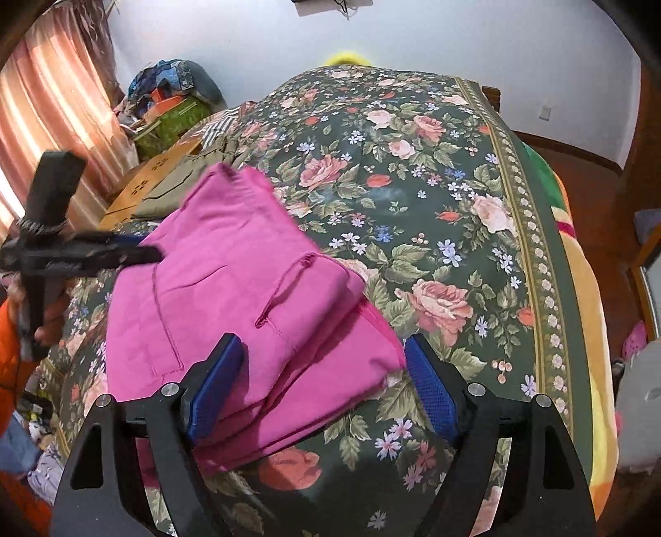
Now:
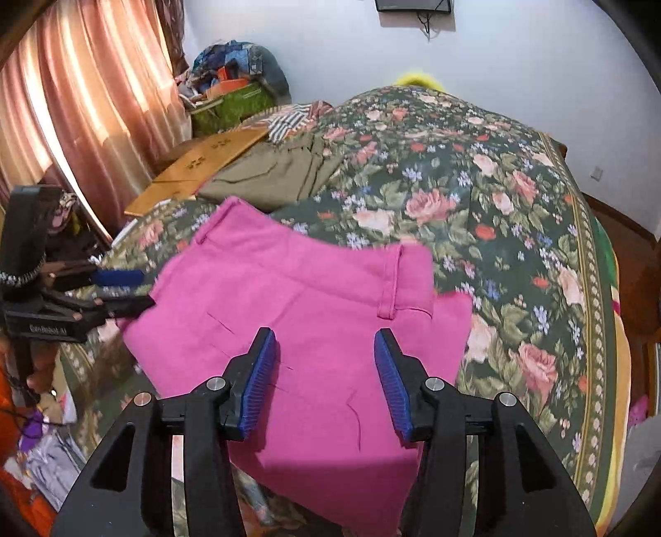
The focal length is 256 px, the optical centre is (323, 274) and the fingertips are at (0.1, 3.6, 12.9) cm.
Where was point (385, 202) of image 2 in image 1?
[281, 180]
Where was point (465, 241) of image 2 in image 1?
[356, 194]
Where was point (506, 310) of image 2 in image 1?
[400, 250]
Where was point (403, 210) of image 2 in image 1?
[297, 183]
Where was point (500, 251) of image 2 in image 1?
[396, 195]
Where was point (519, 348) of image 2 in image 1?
[413, 286]
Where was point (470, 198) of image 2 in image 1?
[361, 153]
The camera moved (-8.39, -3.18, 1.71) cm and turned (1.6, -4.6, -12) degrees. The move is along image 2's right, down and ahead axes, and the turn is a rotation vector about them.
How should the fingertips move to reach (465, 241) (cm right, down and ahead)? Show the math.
Same point in image 1: (356, 194)
Lens distortion: too large to triangulate
Estimated depth ≈ 25.0 cm
Right of the camera ≈ 15.8 cm
Down from the camera ≈ -3.7 cm
Offset = (right, down, depth) - fingertips = (15.8, -3.7, 25.0) - (0.1, 3.6, 12.9) = (15.7, -7.3, 12.1) cm
Between the fingers? no
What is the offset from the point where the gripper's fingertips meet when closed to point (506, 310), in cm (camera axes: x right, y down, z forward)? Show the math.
Same point in image 1: (400, 250)
Lens distortion: too large to triangulate
Estimated depth ≈ 18.9 cm
Right of the camera ≈ 16.9 cm
Down from the camera ≈ 3.3 cm
Offset = (right, down, depth) - fingertips = (16.9, 3.3, 18.9) - (0.1, 3.6, 12.9) = (16.8, -0.3, 6.0) cm
Between the fingers? no
